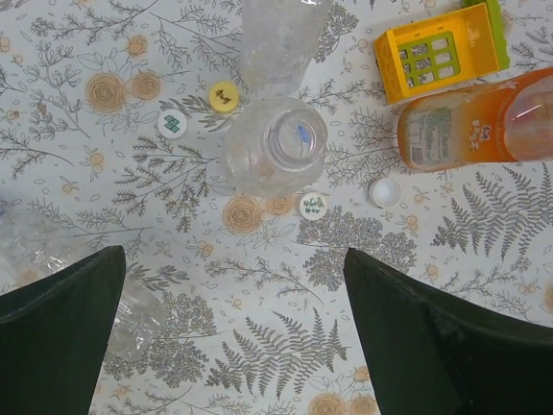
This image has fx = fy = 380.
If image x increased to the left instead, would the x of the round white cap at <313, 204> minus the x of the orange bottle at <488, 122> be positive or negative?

positive

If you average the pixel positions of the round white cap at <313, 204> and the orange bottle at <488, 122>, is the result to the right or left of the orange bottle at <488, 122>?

left

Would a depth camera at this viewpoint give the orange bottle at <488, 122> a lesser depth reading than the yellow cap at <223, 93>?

yes

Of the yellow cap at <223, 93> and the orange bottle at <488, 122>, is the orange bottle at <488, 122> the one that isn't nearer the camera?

no

